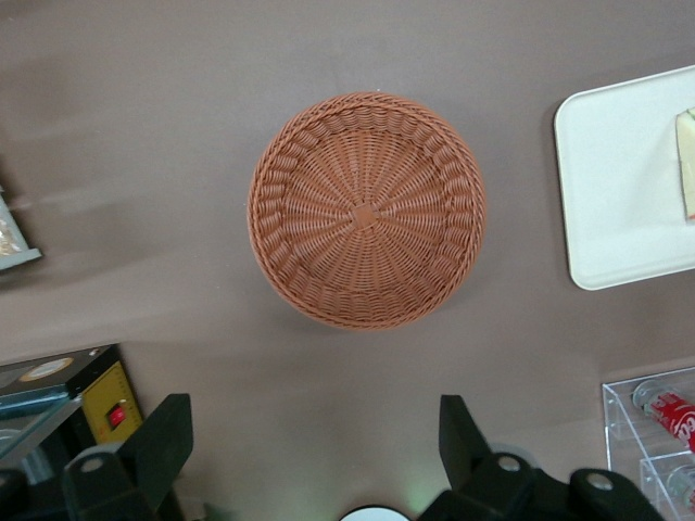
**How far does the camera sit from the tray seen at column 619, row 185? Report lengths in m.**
0.561 metres

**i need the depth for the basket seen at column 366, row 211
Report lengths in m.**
0.557 metres

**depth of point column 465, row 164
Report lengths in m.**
0.498 metres

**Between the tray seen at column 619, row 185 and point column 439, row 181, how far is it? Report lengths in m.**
0.247 metres

